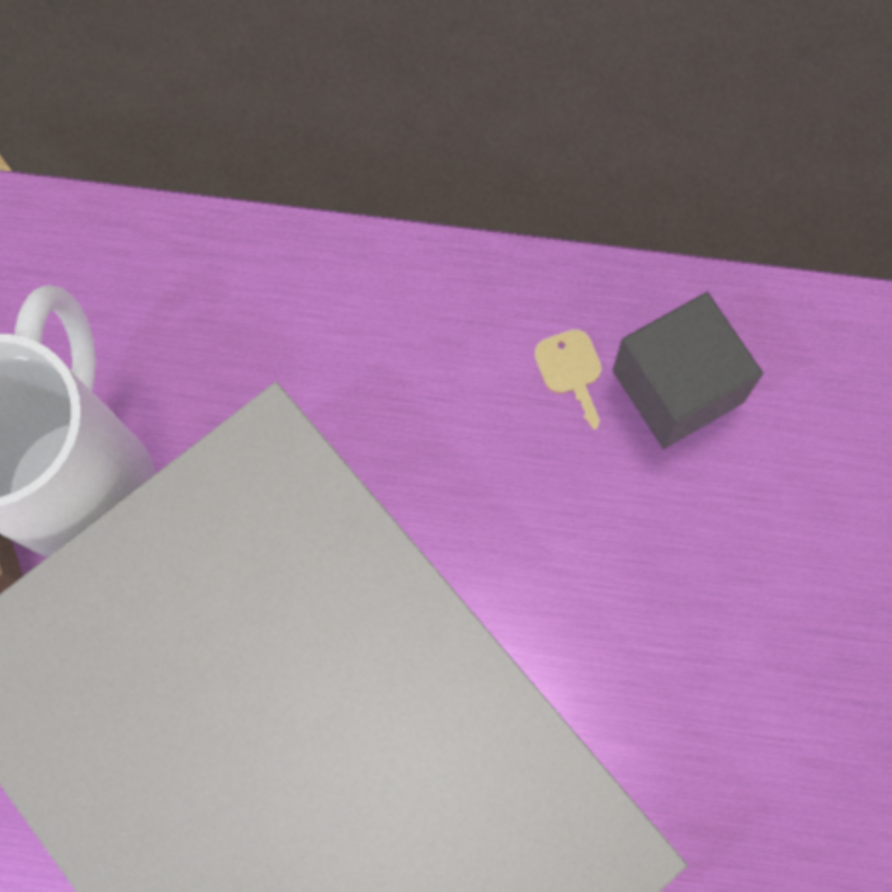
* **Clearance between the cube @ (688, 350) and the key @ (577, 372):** 0.5 centimeters
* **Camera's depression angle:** 74°
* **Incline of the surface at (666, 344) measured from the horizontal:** 0°
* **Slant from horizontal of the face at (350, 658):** 0°
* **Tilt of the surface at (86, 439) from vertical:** 0°
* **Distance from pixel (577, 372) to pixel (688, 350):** 6.1 centimeters
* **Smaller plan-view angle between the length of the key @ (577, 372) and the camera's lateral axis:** 70°
